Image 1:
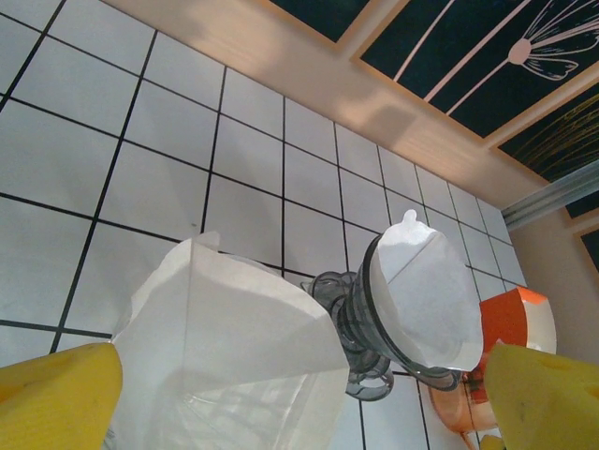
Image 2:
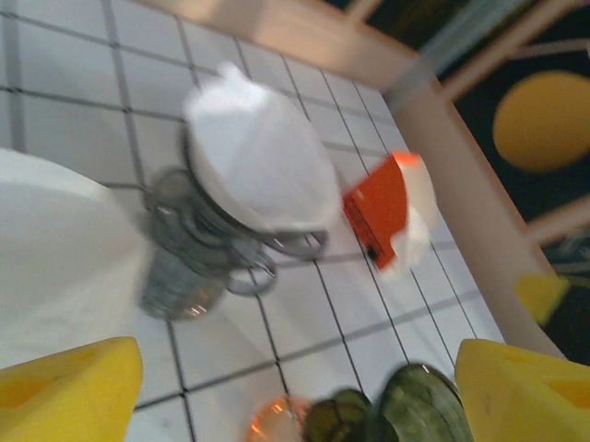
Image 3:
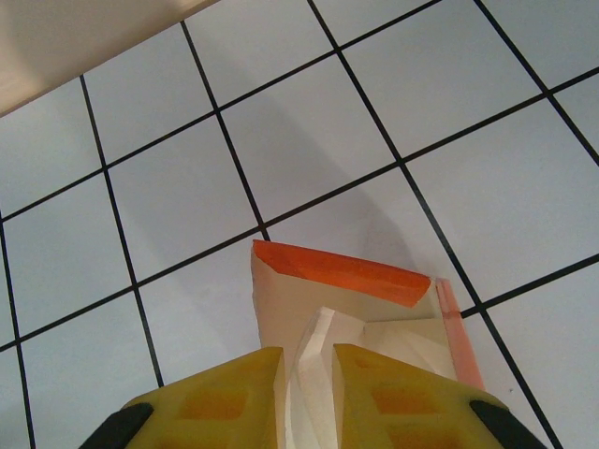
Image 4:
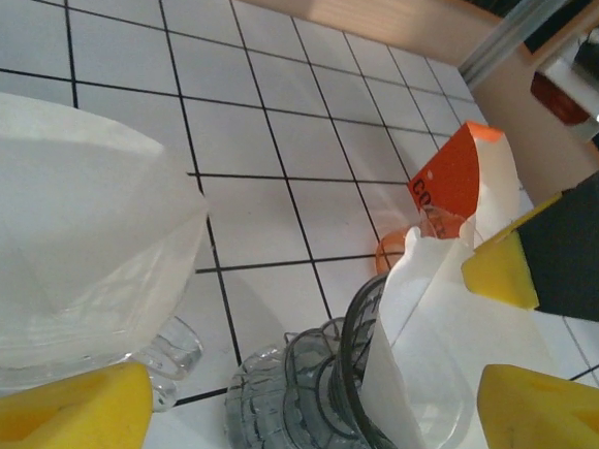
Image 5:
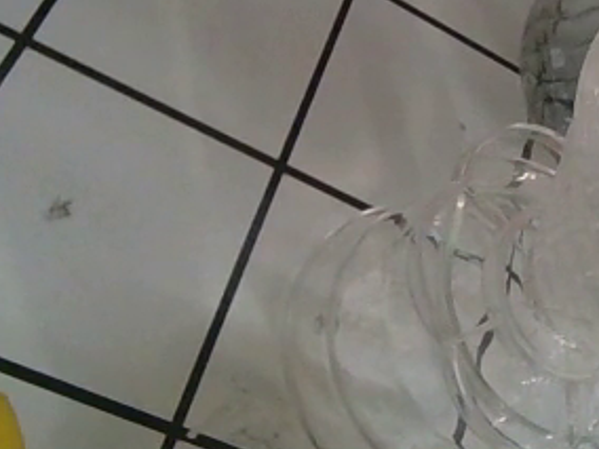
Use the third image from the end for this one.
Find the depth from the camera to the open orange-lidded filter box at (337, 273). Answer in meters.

0.10

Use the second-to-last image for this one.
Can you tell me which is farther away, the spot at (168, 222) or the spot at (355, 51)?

spot at (355, 51)

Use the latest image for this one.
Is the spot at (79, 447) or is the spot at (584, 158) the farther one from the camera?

spot at (79, 447)

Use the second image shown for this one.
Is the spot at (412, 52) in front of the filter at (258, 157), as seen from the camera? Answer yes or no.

No.

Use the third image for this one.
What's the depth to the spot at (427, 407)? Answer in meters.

0.07

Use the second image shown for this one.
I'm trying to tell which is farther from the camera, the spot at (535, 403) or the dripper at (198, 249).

dripper at (198, 249)

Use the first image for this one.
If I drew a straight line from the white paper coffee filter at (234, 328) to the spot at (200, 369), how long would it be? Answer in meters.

0.04

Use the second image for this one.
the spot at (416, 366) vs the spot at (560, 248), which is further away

spot at (560, 248)

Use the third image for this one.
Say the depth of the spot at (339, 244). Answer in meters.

0.23

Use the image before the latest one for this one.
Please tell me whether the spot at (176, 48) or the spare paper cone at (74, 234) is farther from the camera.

spot at (176, 48)

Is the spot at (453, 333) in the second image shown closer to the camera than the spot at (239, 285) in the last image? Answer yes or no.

No.

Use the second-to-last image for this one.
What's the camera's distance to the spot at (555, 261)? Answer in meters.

0.16

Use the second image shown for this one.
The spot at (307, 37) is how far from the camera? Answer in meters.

0.66

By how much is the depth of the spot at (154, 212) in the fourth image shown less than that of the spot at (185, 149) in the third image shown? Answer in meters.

0.11

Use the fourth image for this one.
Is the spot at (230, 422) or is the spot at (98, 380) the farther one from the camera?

spot at (230, 422)

